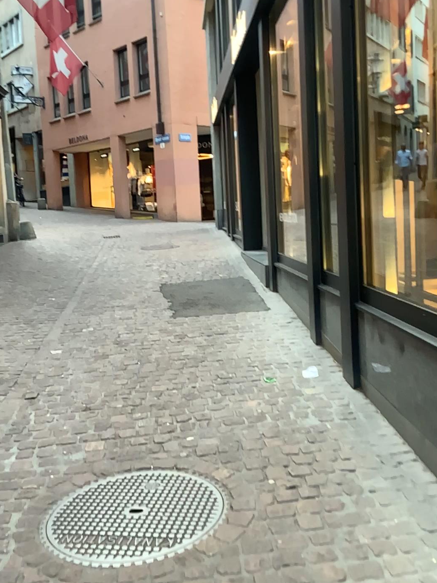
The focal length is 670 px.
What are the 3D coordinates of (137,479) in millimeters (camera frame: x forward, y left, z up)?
(2916, 345, -806)

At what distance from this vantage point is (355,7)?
11.8 feet

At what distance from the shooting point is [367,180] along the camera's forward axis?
3.71 meters

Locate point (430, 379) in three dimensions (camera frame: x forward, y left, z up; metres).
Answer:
(2.74, -0.87, -0.36)

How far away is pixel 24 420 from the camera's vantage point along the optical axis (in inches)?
146

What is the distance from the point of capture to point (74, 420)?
12.0ft

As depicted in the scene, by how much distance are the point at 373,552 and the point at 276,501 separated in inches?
18.7

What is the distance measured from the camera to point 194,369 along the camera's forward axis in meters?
4.43

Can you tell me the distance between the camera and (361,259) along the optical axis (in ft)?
12.3

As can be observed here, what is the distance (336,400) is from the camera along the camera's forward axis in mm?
3700

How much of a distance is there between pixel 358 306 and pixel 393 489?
1264mm

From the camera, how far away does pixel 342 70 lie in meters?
3.67

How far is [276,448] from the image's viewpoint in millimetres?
3117

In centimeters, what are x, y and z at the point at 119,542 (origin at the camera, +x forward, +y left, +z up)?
(243, 35, -89)
